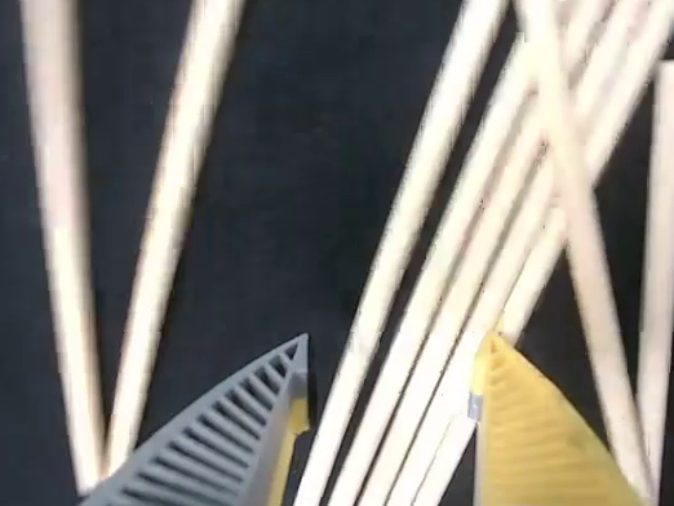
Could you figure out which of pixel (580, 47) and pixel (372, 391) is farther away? Pixel (372, 391)
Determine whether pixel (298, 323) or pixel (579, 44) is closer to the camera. Pixel (579, 44)
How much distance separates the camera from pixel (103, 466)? Approx. 155 millimetres
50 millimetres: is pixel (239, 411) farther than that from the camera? Yes
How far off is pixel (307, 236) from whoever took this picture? Approx. 131 millimetres
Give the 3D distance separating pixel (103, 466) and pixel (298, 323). Approx. 68 millimetres
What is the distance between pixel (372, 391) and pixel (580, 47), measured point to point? Approx. 87 millimetres
